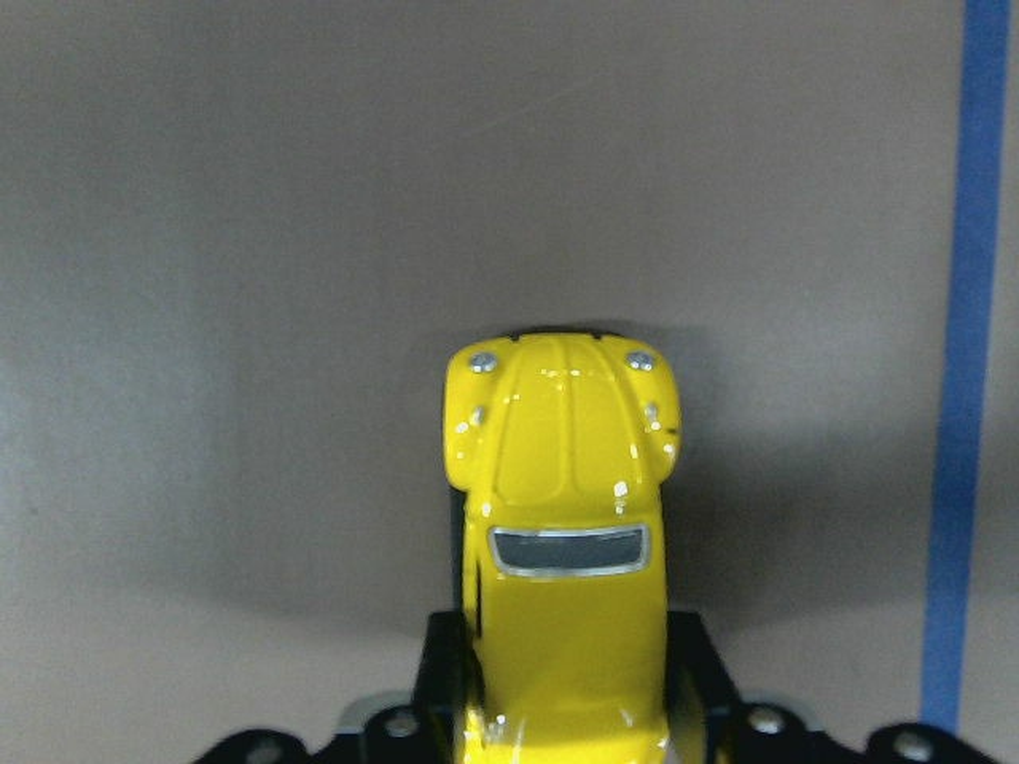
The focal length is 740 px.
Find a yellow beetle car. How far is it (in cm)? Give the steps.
Pixel: (561, 422)
Edge pixels: (464, 547), (663, 547)
Span in the image = 663 - 464 = 199 px
Real span: about 3.8 cm
Depth = focal length * real span / span in the image = 740 * 3.8 / 199 = 14.1 cm
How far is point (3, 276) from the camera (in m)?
0.165
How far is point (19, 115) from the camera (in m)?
0.160
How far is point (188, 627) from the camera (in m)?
0.178
